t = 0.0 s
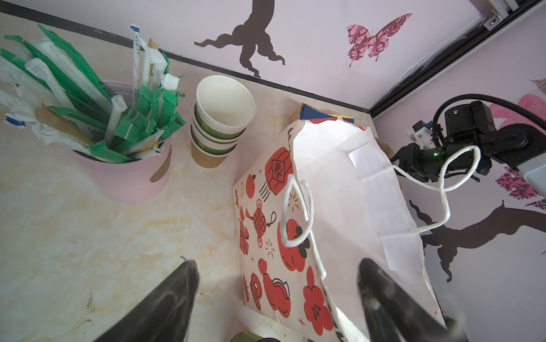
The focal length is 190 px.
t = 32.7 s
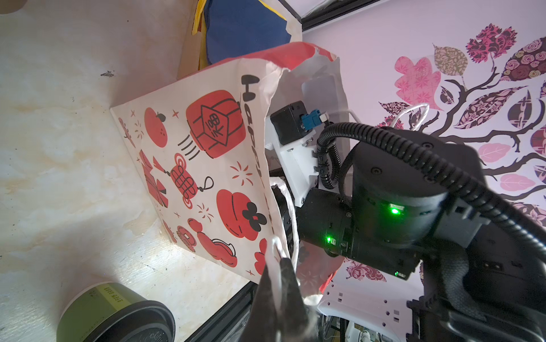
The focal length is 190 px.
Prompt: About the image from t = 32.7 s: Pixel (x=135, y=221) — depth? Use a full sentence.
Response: As far as I can tell, pixel (x=135, y=221) is 273 millimetres from the camera.

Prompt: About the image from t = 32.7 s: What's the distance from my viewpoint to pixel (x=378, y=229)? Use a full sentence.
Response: Looking through the camera, pixel (x=378, y=229) is about 136 millimetres away.

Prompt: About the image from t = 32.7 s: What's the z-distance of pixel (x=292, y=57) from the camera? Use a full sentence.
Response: From the lens, pixel (x=292, y=57) is about 126 millimetres away.

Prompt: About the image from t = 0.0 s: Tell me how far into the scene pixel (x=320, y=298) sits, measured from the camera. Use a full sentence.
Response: The image puts pixel (x=320, y=298) at a depth of 186 millimetres.

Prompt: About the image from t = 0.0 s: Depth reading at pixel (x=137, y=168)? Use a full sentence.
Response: The depth of pixel (x=137, y=168) is 221 millimetres.

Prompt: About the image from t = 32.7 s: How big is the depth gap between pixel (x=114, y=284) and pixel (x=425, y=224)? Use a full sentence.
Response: The front-to-back separation from pixel (x=425, y=224) back to pixel (x=114, y=284) is 118 millimetres.

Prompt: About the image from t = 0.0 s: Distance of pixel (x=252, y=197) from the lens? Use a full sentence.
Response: The range from the camera to pixel (x=252, y=197) is 301 millimetres.

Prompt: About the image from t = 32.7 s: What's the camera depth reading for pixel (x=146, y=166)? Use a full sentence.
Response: Seen from the camera, pixel (x=146, y=166) lies at a depth of 240 millimetres.

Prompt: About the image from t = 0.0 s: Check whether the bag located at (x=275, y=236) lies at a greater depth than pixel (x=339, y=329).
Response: yes

